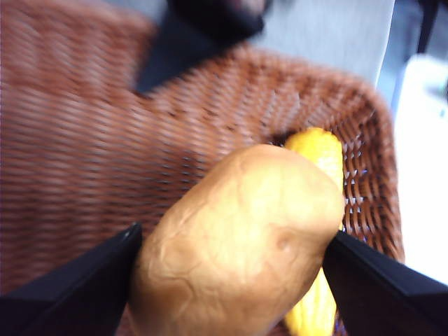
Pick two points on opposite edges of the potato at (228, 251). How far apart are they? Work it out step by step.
Physical size ≈ 5.4 cm
Opposite edges: (176, 202), (290, 309)
Size in pixels = sqrt((290 - 176)^2 + (309 - 202)^2) = 156 px
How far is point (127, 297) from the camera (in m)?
0.120
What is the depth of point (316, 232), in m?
0.107
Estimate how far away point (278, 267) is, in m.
0.101
